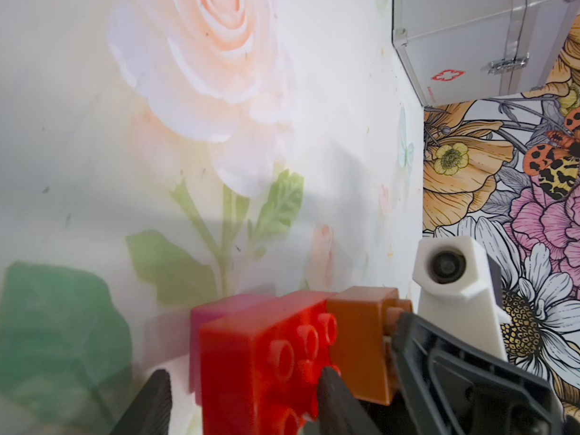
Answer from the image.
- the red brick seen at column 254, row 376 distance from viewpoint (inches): 3.2
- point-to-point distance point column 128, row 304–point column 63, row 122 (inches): 2.0
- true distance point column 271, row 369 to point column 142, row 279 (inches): 1.8
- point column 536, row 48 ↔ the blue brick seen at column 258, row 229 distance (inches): Not in frame
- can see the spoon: False
